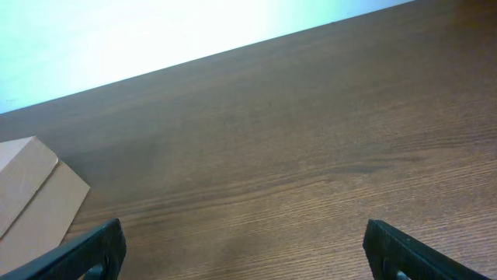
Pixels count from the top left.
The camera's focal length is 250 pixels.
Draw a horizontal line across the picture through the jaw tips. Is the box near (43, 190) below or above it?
above
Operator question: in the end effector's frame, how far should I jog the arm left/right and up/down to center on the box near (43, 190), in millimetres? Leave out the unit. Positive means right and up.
[-226, -97]
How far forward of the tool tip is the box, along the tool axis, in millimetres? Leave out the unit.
155
